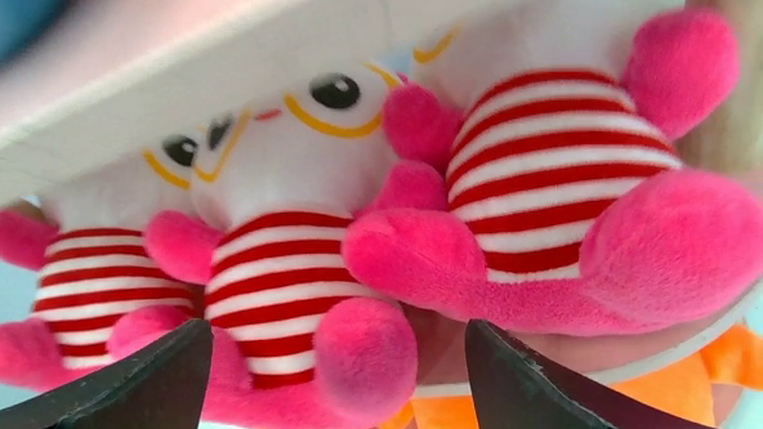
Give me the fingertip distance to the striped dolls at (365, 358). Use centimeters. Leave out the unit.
2.3
